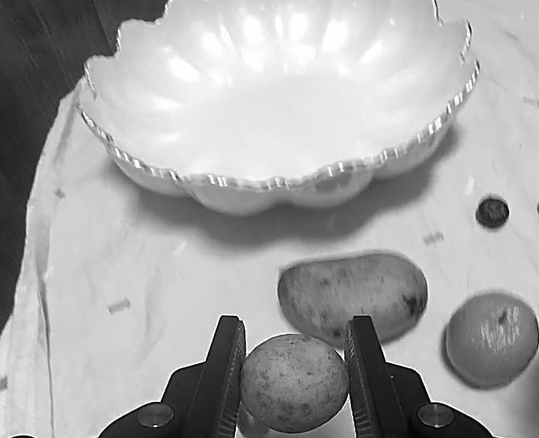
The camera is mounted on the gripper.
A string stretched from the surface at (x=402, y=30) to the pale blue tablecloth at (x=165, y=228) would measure 24.8 centimeters.
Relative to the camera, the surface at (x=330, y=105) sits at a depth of 35.0 centimeters.
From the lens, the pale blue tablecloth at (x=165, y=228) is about 29.5 centimeters away.
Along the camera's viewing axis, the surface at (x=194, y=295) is 26.1 centimeters out.
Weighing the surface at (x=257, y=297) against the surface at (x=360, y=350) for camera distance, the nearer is the surface at (x=360, y=350).
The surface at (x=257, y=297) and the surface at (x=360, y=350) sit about 15.8 centimeters from each other.
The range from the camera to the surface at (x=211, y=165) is 31.9 centimeters.
